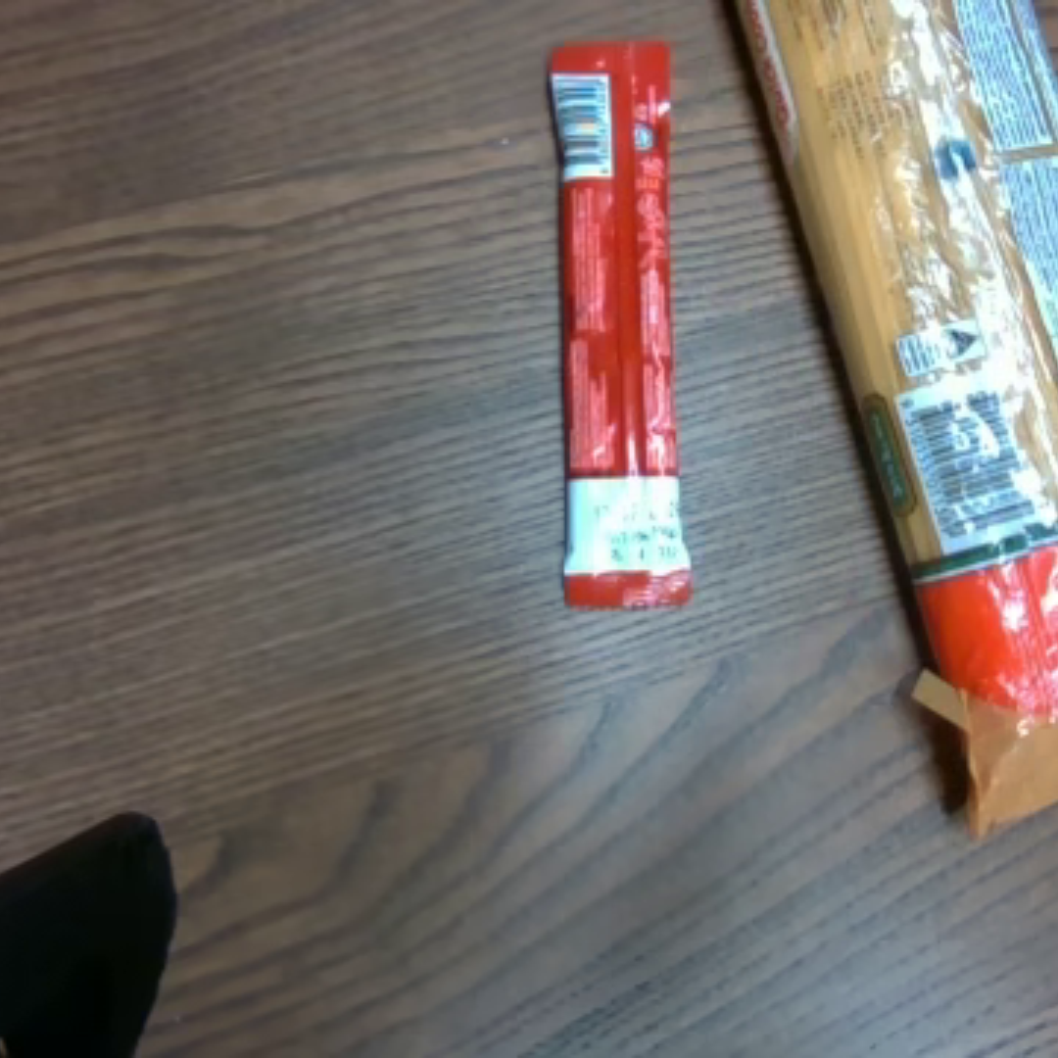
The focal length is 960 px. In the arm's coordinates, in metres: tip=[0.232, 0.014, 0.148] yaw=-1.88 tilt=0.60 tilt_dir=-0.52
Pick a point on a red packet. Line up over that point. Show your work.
Red packet: pixel (630, 562)
Where the gripper would land: (569, 734)
Gap right in the picture ≈ 0.014 m
Gap up in the picture ≈ 0.044 m
Picture right, in the arm's axes = (cos(yaw), sin(yaw)) = (cos(-1.88), sin(-1.88)) = (-0.304, -0.953)
Picture up, in the arm's axes = (-sin(yaw), cos(yaw)) = (0.953, -0.304)
Move = gap right × picture right + gap up × picture up = 0.014 × (-0.304, -0.953) + 0.044 × (0.953, -0.304) = (0.038, -0.027) m
Target = tip + move = (0.232, 0.014) + (0.038, -0.027) = (0.270, -0.013) m
Length of the move = √(0.038² + (-0.027)²) = 0.047 m
Lined up before the move (within 0.02 m)? 0.047 ≥ 0.02, so no
